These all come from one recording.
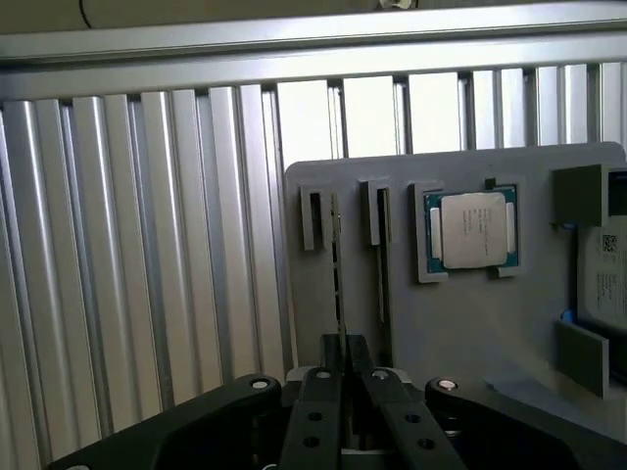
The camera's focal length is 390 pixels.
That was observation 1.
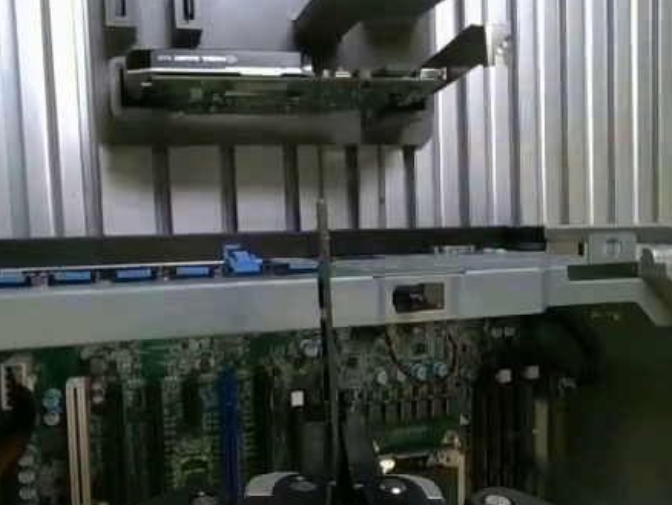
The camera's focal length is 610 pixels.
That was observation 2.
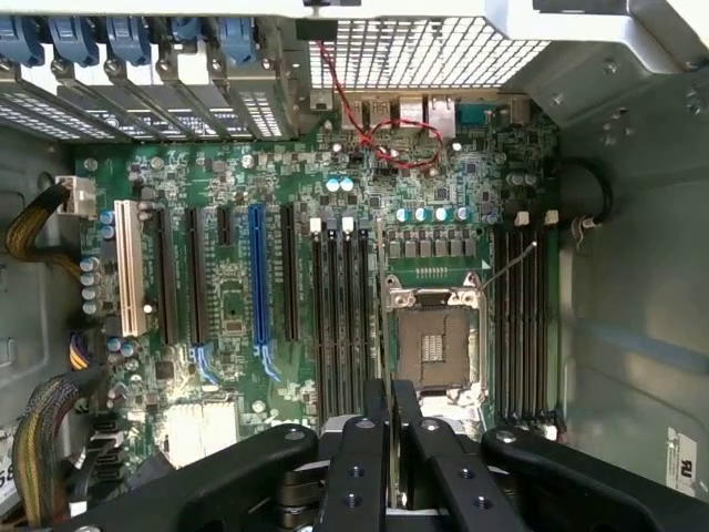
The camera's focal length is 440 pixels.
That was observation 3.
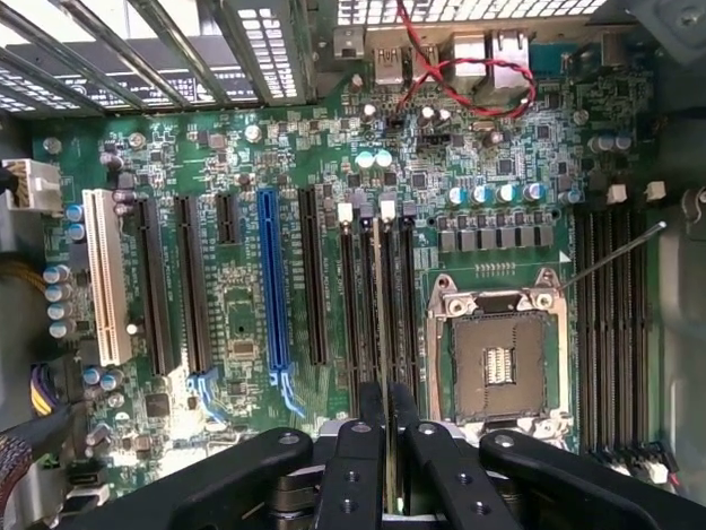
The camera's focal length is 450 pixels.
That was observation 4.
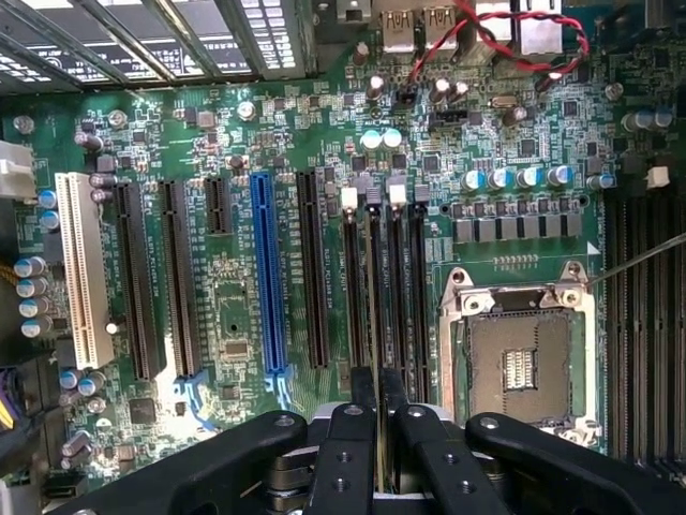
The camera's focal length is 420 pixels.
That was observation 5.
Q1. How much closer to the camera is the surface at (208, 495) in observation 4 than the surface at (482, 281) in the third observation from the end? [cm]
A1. 22.3 centimetres

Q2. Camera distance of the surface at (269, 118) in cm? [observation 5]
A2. 19.3 centimetres

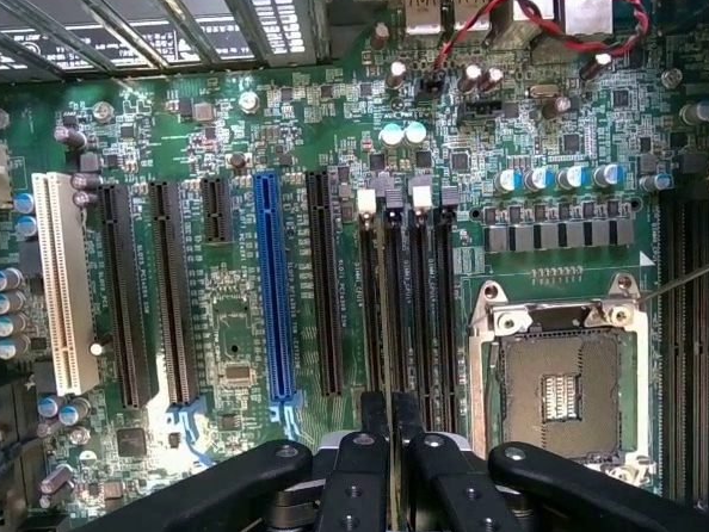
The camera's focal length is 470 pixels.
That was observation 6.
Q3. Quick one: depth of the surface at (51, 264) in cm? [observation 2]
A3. 31.6 centimetres

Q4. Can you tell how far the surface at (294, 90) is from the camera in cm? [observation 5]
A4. 19.3 centimetres

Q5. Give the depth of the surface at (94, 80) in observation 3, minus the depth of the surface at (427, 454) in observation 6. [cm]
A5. 7.7 centimetres

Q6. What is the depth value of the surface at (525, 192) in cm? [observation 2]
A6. 43.6 centimetres

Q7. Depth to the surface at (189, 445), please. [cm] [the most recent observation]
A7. 18.0 centimetres

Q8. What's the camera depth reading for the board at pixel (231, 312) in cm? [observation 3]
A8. 29.3 centimetres

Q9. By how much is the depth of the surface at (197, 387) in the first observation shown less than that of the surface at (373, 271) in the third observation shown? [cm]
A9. 6.1 centimetres

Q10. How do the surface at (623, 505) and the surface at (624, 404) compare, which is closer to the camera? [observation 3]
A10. The surface at (623, 505)

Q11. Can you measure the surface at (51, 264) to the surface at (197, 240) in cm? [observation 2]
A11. 8.1 centimetres

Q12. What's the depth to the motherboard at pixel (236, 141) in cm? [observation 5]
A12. 19.4 centimetres

